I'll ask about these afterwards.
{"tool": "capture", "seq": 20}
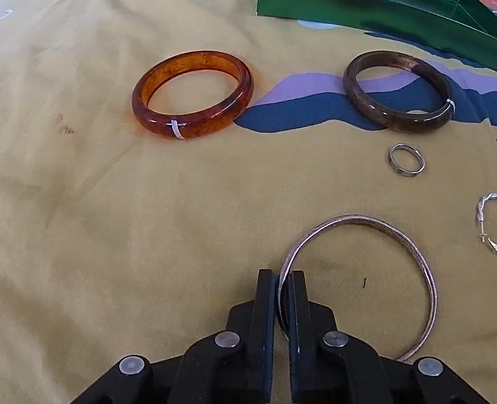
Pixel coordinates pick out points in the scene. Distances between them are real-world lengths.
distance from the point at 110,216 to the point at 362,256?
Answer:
11.4 centimeters
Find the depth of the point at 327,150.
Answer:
15.5 centimeters
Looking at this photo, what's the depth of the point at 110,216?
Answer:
13.2 centimeters
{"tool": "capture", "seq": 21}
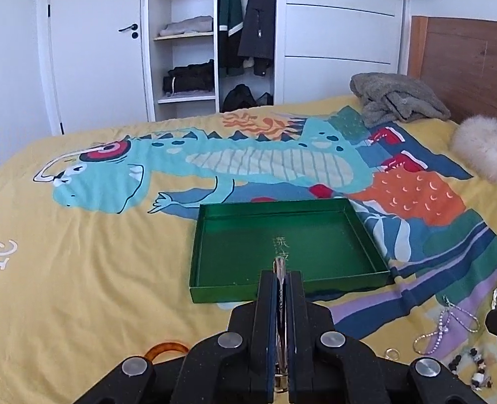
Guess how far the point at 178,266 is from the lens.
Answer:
49.9 centimeters
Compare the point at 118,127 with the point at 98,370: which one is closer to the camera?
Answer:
the point at 98,370
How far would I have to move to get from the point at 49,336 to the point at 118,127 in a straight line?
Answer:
107.9 centimeters
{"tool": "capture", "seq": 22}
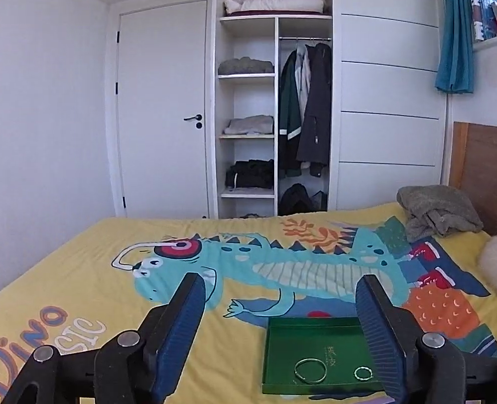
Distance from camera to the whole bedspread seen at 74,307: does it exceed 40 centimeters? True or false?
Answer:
true
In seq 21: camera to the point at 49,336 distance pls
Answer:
36.1 centimeters
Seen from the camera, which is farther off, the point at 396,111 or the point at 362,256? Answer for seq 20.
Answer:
the point at 396,111
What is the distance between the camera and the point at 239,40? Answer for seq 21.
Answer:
153.6 centimeters
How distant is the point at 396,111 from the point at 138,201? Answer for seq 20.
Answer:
14.8 centimeters
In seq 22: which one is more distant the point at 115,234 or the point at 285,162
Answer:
the point at 285,162
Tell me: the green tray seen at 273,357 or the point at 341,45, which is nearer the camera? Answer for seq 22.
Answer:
the green tray seen at 273,357
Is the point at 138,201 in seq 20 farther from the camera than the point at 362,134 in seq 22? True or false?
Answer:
false
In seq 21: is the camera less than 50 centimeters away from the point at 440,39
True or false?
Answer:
false
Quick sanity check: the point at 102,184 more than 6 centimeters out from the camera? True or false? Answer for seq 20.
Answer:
true
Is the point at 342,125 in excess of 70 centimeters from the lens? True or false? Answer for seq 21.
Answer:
true
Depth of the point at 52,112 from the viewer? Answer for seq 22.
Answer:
181.3 centimeters
